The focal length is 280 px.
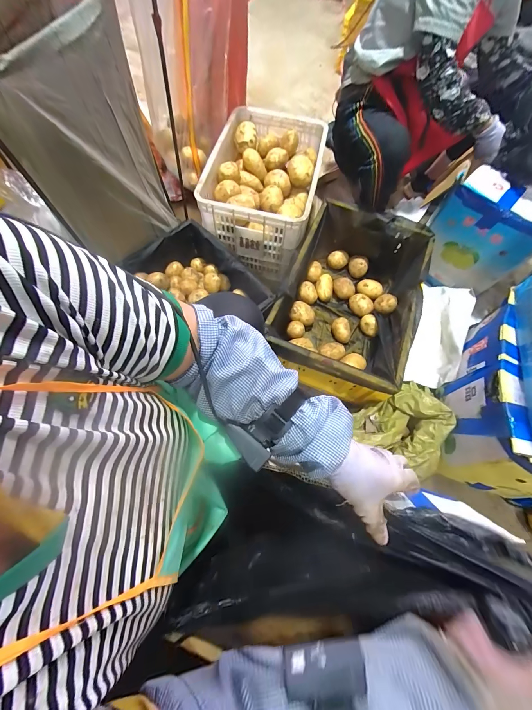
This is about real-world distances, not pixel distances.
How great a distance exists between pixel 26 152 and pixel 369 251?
1.012 metres

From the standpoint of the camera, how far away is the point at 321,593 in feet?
1.275

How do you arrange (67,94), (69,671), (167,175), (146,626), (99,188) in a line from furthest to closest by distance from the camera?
(167,175)
(99,188)
(67,94)
(146,626)
(69,671)

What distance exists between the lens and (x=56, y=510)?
0.190 meters

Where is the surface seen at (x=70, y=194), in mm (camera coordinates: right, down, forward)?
(-443, -362, 638)

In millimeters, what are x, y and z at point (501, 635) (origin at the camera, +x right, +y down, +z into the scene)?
(226, 270, 271)

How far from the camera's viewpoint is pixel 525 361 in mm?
622

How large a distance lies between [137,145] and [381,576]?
100.4cm

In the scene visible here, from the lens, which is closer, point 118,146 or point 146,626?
point 146,626

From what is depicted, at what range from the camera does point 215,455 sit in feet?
1.290

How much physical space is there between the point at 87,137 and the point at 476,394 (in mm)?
1036

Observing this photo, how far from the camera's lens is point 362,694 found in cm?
24.3

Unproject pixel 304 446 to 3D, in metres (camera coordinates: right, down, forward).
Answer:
(0.047, 0.110, 0.341)

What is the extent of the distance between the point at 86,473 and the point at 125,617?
132mm

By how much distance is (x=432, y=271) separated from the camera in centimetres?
106.5

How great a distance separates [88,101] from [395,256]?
989mm

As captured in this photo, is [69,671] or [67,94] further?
[67,94]

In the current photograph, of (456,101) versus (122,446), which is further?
(456,101)

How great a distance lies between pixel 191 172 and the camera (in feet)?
3.796

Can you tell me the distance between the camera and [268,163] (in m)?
1.028

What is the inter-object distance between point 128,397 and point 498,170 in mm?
1231

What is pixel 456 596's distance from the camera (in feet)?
1.015

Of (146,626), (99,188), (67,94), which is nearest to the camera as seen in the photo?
(146,626)
